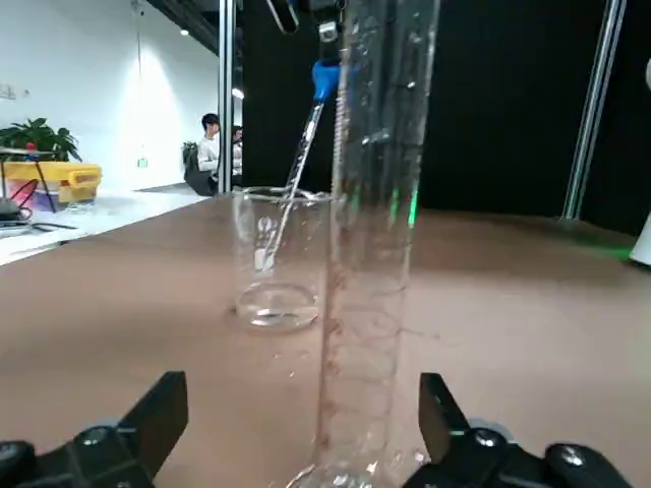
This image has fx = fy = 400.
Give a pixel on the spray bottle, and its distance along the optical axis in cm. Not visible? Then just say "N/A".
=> N/A
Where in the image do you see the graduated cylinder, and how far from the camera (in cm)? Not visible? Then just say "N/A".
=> (372, 234), 13.6 centimetres
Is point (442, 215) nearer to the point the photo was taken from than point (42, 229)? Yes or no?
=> No
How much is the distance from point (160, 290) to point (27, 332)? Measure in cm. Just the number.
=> 13.2
